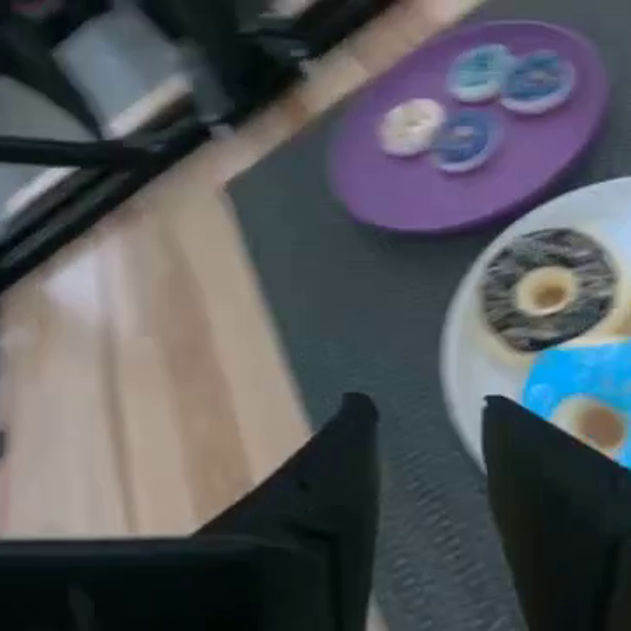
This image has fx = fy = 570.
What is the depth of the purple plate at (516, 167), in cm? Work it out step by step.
Physical size ≈ 19.8 cm
Edge pixels: (350, 213), (592, 44)
Size in pixels = √((592 - 350)² + (213 - 44)²) = 295 px
Depth = focal length · physical size / size in pixels = 570 · 19.8 / 295 = 38.3 cm
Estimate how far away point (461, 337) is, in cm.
31.9
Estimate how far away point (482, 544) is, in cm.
27.6
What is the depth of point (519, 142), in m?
0.387
